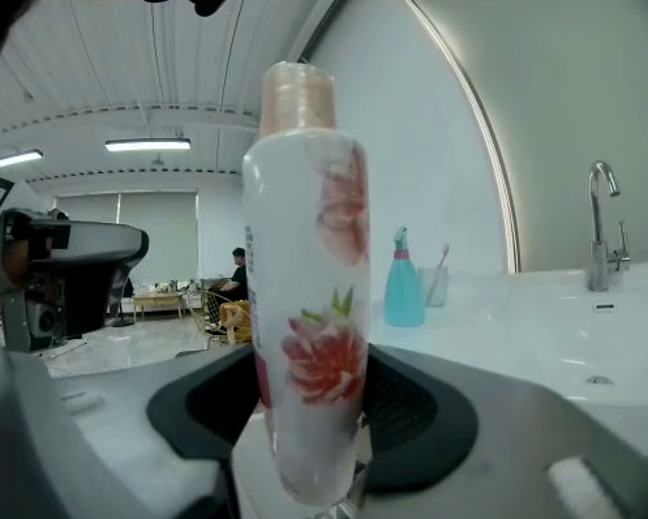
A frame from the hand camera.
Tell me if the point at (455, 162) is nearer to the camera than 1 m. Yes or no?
yes
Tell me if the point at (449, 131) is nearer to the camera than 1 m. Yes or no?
yes
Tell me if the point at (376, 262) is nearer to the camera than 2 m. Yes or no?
yes
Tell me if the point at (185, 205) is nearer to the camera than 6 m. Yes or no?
yes
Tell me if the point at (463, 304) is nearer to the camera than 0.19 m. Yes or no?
no
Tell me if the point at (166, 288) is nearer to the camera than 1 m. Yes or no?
no
